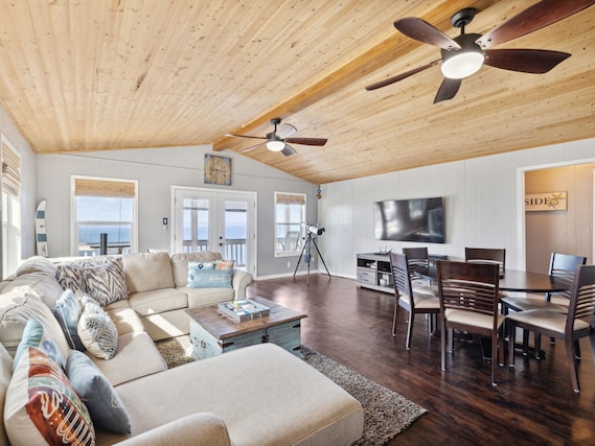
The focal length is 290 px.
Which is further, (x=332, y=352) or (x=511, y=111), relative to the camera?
(x=511, y=111)

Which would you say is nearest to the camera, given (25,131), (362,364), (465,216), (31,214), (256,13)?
(256,13)

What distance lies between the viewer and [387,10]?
227cm

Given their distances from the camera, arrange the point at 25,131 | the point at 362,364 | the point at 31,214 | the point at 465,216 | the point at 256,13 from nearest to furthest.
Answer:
1. the point at 256,13
2. the point at 362,364
3. the point at 25,131
4. the point at 31,214
5. the point at 465,216

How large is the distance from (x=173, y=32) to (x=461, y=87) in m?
2.91

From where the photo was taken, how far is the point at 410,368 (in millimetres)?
2596

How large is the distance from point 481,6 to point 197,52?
7.15 feet

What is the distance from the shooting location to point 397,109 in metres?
3.84

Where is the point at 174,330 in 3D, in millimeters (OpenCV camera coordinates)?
(-1355, 1177, 3149)

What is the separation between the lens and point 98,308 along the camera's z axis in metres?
2.04

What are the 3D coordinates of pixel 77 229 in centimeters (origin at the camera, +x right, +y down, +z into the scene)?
(-351, 10, 453)

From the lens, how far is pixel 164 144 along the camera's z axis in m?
5.29

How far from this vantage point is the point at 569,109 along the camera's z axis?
3435 millimetres

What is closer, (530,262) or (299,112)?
(299,112)

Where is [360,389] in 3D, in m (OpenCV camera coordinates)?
(0.47, 1.27, 2.26)

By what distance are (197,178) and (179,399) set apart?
500 centimetres

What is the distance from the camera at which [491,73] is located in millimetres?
3017

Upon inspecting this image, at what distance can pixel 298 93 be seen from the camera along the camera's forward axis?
3.63 meters

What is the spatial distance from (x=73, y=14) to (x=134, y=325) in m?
2.17

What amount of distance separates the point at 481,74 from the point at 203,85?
285cm

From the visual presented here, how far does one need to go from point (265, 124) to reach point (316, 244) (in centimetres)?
360

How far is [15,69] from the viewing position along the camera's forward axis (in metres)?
2.03
